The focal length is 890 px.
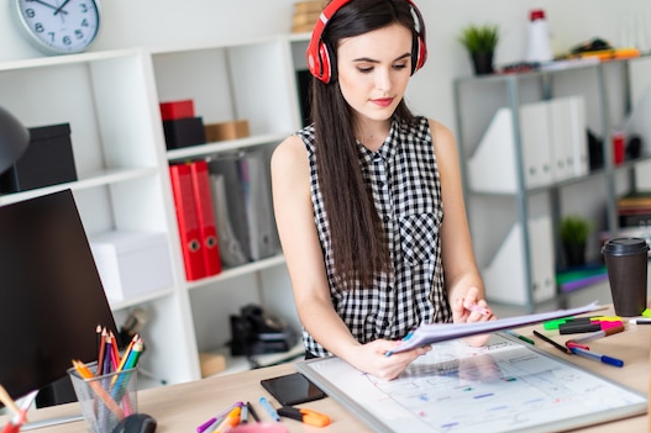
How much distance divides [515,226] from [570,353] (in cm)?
227

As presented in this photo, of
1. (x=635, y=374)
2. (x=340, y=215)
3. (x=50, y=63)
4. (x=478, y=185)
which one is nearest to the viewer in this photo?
(x=635, y=374)

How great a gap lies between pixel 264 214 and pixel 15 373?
1769mm

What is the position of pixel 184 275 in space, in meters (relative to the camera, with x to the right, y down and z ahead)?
(-0.47, 0.20, 2.93)

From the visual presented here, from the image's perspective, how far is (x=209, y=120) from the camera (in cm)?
331

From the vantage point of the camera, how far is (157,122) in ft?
9.29

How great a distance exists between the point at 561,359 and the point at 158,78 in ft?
6.77

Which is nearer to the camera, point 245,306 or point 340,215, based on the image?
point 340,215

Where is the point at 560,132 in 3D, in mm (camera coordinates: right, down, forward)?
(1011, -362, 3830)

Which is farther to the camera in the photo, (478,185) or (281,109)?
(478,185)

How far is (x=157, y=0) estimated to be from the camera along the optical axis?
122 inches

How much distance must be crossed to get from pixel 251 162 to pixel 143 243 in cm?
50

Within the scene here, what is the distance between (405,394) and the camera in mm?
1414

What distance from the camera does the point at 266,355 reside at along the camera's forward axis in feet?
10.5

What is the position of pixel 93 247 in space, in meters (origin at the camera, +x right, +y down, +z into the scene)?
(-0.74, 0.10, 2.81)

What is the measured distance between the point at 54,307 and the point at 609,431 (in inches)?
35.8

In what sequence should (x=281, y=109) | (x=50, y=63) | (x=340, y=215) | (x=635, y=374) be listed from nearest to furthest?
(x=635, y=374) < (x=340, y=215) < (x=50, y=63) < (x=281, y=109)

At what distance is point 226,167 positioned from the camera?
10.0ft

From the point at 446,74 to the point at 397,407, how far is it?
109 inches

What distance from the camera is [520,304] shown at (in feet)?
12.4

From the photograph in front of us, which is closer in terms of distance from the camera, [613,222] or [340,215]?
[340,215]

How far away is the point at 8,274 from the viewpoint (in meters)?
1.44

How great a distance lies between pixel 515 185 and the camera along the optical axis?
146 inches
